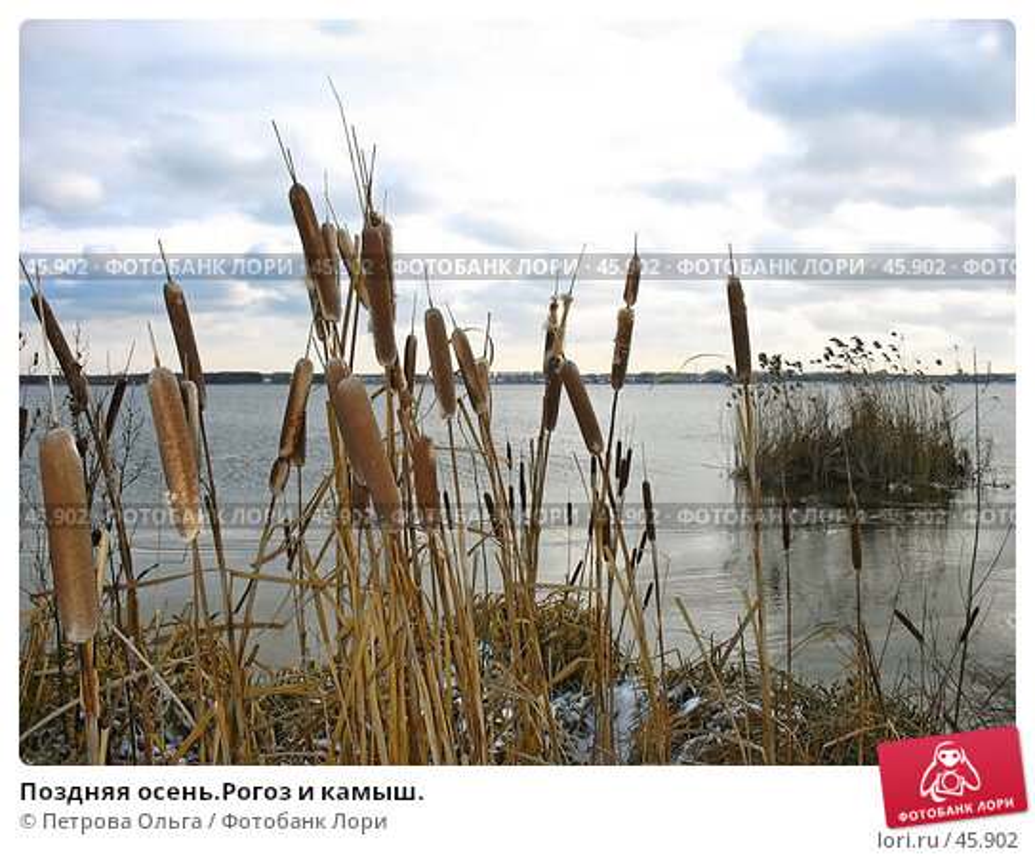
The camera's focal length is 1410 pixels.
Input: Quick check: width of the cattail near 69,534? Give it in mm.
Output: I'd say 28 mm.
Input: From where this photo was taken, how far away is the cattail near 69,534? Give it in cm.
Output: 98.3 cm.
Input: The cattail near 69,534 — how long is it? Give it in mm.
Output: Maybe 150 mm.
